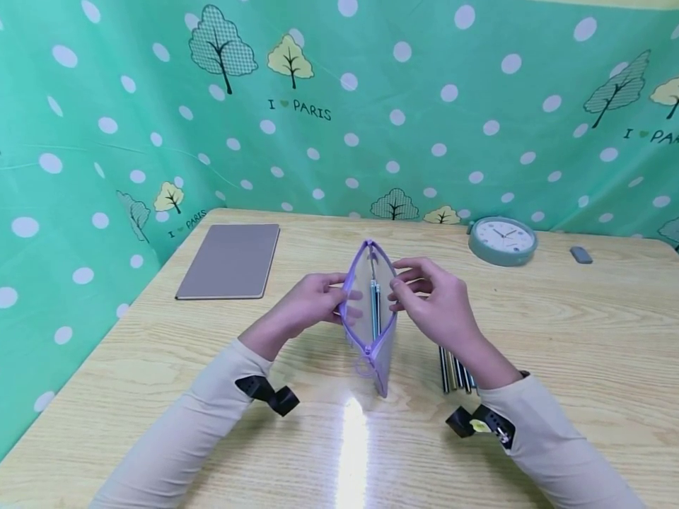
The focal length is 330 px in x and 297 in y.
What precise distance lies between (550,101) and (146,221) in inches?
28.82

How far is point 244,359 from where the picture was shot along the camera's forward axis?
0.351m

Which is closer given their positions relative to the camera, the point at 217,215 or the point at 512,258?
the point at 512,258

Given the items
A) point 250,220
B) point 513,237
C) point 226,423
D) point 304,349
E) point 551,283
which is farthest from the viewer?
point 250,220

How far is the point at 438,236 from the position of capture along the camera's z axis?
2.254 ft

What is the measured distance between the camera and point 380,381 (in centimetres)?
40.9

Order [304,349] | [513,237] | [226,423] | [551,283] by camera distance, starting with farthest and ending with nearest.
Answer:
[513,237]
[551,283]
[304,349]
[226,423]

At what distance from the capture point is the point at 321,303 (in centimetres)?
39.0

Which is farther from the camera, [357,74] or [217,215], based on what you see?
[217,215]

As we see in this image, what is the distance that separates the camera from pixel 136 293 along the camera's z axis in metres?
0.582

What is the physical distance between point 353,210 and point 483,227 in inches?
10.95

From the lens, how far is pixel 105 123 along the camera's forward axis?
1.766 feet

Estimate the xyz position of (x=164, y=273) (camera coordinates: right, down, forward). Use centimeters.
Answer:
(-31.8, 3.9, 62.1)

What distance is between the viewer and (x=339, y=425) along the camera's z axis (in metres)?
0.409

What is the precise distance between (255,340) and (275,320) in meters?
0.030

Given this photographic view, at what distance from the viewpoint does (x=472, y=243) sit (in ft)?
2.105

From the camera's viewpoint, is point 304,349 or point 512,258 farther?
point 512,258

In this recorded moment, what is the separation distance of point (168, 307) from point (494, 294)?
554 millimetres

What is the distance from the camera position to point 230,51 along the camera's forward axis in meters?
0.517

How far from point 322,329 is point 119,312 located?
1.072 ft

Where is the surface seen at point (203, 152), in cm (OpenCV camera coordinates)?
(-27.1, -22.7, 67.9)

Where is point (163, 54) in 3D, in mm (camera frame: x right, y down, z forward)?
(-281, -354, 547)

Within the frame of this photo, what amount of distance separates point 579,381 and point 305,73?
642mm
